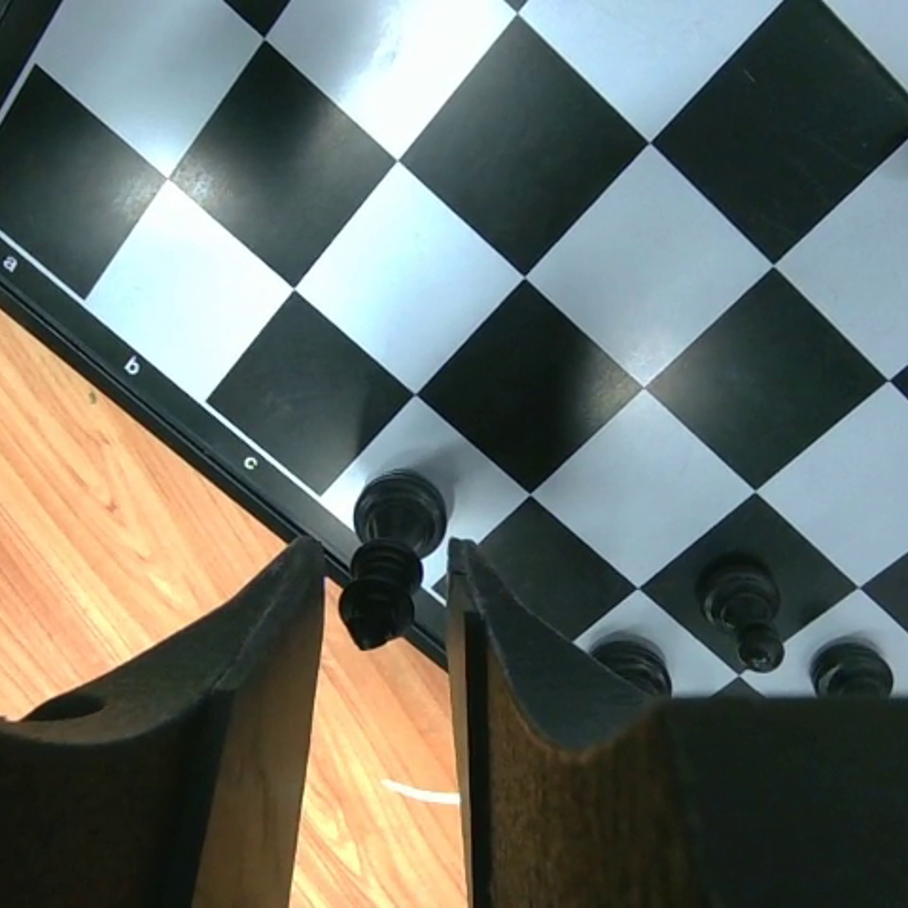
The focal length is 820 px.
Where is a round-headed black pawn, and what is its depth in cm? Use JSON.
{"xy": [850, 666], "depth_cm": 16.9}
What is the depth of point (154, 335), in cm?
16.7
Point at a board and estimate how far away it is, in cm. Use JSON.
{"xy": [549, 250], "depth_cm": 15.0}
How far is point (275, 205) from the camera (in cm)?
15.4
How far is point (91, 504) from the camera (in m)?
0.20
